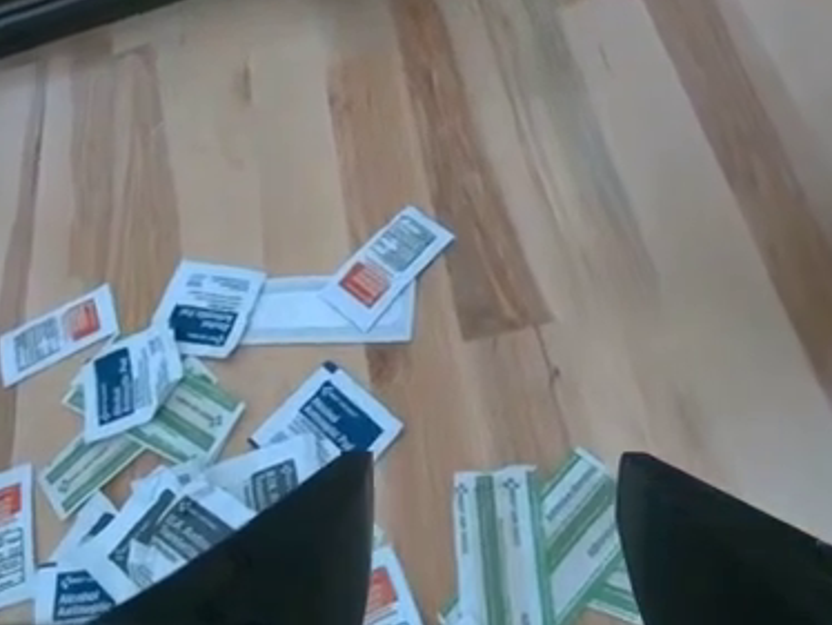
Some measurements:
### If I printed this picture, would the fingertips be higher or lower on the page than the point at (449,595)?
In the picture, the fingertips appear higher than the point at (449,595).

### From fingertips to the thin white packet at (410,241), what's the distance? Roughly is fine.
About 24cm straight-line.

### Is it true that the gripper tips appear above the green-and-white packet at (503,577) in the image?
Yes.

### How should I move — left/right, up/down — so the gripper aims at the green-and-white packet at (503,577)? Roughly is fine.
2cm right and 12cm down should do it.

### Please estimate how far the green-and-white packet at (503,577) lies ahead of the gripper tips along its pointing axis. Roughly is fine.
About 13cm along the axis.

